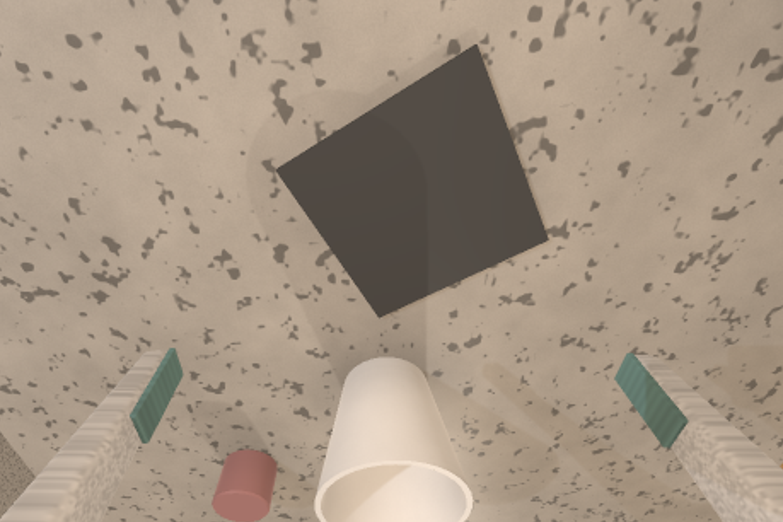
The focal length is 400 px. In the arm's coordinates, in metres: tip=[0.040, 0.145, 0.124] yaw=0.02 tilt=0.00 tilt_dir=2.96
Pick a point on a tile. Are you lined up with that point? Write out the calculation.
Tile: pixel (420, 188)
Spot straight below the gripper: (381, 199)
Error right in the image ≈ 0.018 m
Error up in the image ≈ 0.005 m
Image right, in the arm's axes = (cos(yaw), sin(yaw)) = (cos(0.02), sin(0.02)) = (1.000, 0.020)
Image up, in the arm's axes = (-sin(yaw), cos(yaw)) = (-0.020, 1.000)
Move = error right × image right + error up × image up = 0.018 × (1.000, 0.020) + 0.005 × (-0.020, 1.000) = (0.018, 0.005) m
Target = tip + move = (0.040, 0.145) + (0.018, 0.005) = (0.058, 0.150) m
Length of the move = √(0.018² + 0.005²) = 0.019 m
Lined up (within 0.02 m)? 0.019 < 0.02, so yes
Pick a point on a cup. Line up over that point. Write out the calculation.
Cup: pixel (384, 434)
Spot straight below the gripper: (381, 199)
Error right in the image ≈ 0.002 m
Error up in the image ≈ -0.094 m
Image right, in the arm's axes = (cos(yaw), sin(yaw)) = (cos(0.02), sin(0.02)) = (1.000, 0.020)
Image up, in the arm's axes = (-sin(yaw), cos(yaw)) = (-0.020, 1.000)
Move = error right × image right + error up × image up = 0.002 × (1.000, 0.020) + (-0.094) × (-0.020, 1.000) = (0.004, -0.094) m
Target = tip + move = (0.040, 0.145) + (0.004, -0.094) = (0.044, 0.051) m
Length of the move = √(0.004² + (-0.094)²) = 0.094 m
Lined up to begin with (within 0.02 m)? 0.094 ≥ 0.02, so no
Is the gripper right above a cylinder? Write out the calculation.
Cylinder: pixel (246, 487)
Spot straight below the gripper: (381, 199)
Error right in the image ≈ -0.085 m
Error up in the image ≈ -0.194 m
Image right, in the arm's axes = (cos(yaw), sin(yaw)) = (cos(0.02), sin(0.02)) = (1.000, 0.020)
Image up, in the arm's axes = (-sin(yaw), cos(yaw)) = (-0.020, 1.000)
Move = error right × image right + error up × image up = -0.085 × (1.000, 0.020) + (-0.194) × (-0.020, 1.000) = (-0.081, -0.196) m
Target = tip + move = (0.040, 0.145) + (-0.081, -0.196) = (-0.041, -0.051) m
Length of the move = √((-0.081)² + (-0.196)²) = 0.212 m
Lined up (within 0.02 m)? 0.212 ≥ 0.02, so no
